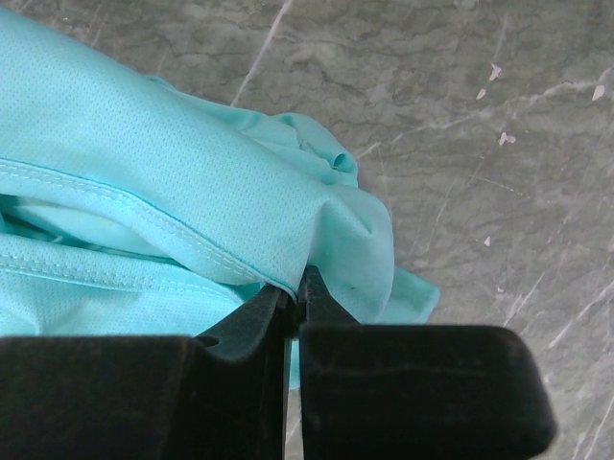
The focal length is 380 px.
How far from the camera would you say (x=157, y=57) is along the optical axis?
198 mm

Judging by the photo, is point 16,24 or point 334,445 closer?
point 334,445

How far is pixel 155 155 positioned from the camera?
0.13 metres

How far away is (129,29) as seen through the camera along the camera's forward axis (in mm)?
193

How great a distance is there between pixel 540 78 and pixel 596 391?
0.784ft

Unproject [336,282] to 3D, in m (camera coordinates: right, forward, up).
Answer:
(0.010, 0.171, -0.025)

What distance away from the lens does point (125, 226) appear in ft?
0.47

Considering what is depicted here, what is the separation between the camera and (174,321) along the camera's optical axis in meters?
0.15

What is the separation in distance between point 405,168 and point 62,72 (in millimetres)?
177

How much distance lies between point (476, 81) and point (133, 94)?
196 mm

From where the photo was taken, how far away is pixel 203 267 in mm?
137

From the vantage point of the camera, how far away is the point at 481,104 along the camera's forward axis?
0.767 feet

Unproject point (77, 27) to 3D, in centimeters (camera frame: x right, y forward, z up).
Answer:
(-12.0, 18.9, 10.2)

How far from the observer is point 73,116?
0.413 ft

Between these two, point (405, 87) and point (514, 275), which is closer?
point (405, 87)

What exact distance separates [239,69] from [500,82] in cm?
16.0

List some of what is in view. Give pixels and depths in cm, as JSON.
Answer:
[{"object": "t-shirt", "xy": [192, 182], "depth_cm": 12.9}]

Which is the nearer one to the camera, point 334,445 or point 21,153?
point 334,445
